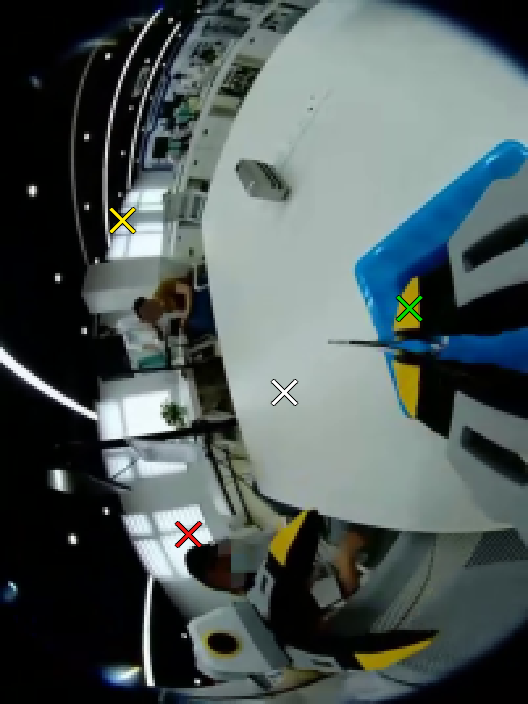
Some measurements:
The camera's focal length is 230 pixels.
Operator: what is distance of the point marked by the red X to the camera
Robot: 112.1 in.
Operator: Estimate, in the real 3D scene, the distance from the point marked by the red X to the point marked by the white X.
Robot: 168.9 in.
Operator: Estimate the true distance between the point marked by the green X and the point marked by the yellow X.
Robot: 251.5 in.
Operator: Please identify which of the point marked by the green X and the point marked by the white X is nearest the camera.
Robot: The point marked by the green X.
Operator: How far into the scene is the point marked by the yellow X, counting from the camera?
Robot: 159.6 in.
